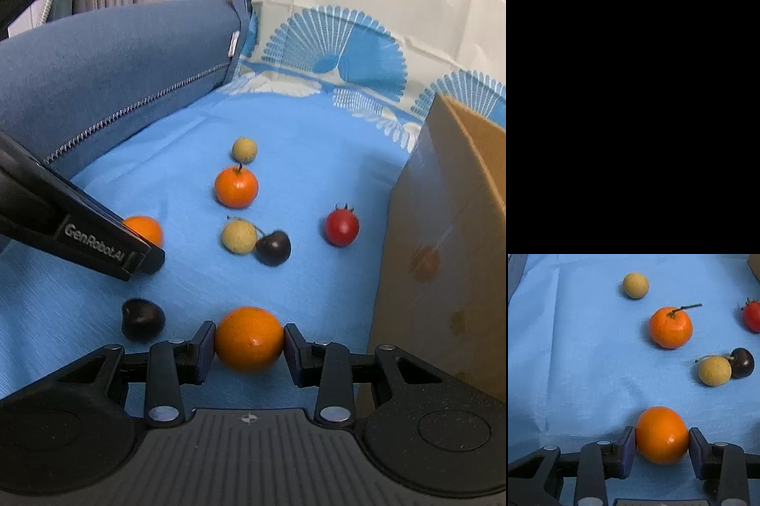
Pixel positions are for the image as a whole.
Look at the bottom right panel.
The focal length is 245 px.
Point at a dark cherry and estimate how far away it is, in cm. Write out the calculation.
Location: (742, 363)
Opposite edges: (739, 347), (744, 377)
Size in pixels = √((744 − 739)² + (377 − 347)²) = 30 px
Actual size ≈ 2.7 cm
Depth = focal length × actual size / size in pixels = 245 × 2.7 / 30 = 22.1 cm
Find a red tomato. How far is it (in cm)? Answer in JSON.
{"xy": [756, 316], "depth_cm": 23.9}
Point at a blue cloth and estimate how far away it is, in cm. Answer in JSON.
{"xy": [592, 338], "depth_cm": 22.4}
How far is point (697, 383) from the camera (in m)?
0.212
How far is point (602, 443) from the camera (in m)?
0.106
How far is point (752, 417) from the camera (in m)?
0.201
